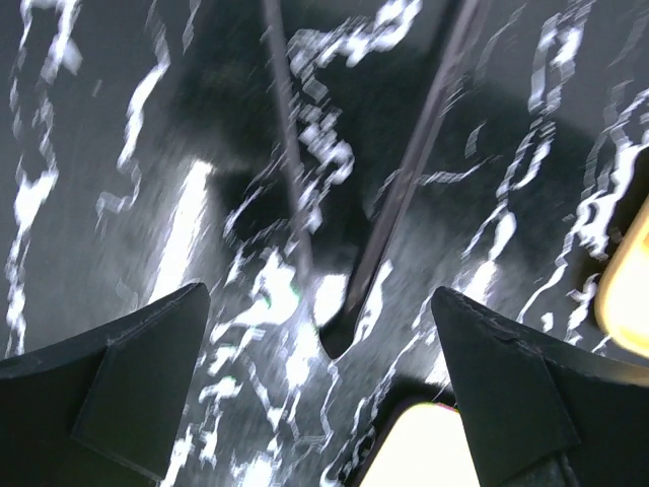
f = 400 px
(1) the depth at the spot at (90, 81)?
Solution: 17.9 cm
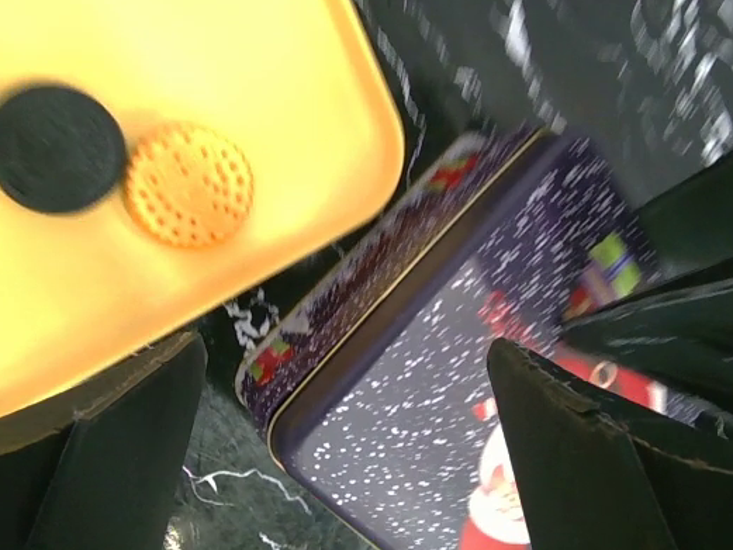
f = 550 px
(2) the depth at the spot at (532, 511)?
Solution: 11.7 cm
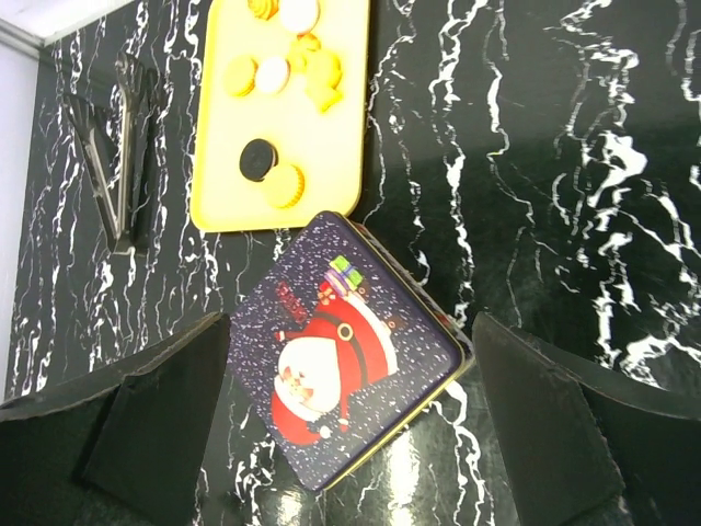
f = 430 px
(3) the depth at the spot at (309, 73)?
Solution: 43.6 cm
